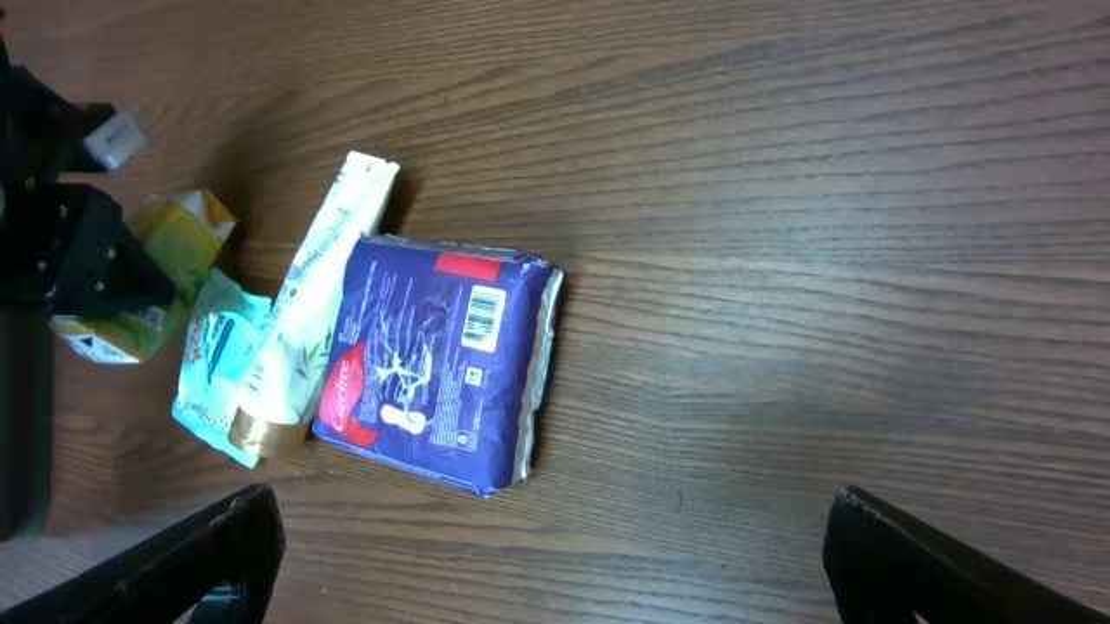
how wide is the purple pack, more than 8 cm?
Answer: yep
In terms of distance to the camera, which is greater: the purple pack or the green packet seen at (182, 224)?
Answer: the green packet
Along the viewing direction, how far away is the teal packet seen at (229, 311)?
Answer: 40.2 cm
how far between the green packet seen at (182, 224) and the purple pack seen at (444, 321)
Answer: 23.5 cm
